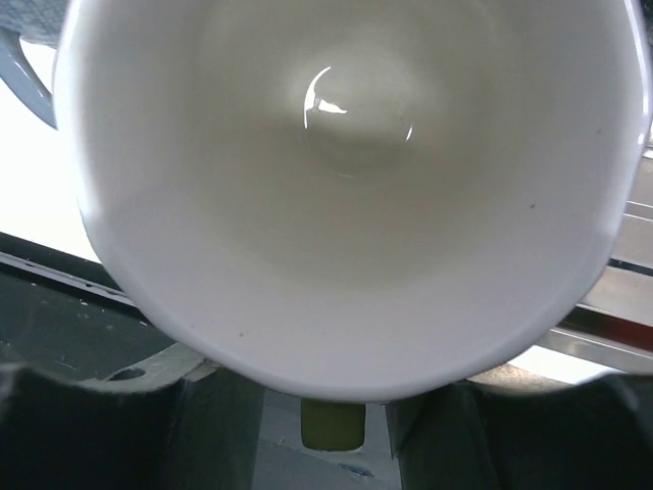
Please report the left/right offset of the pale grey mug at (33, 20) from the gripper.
3.4 in left

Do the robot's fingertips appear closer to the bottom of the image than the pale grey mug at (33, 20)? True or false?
true

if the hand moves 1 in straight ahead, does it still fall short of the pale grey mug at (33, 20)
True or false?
true

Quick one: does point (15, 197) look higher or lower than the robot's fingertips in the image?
higher

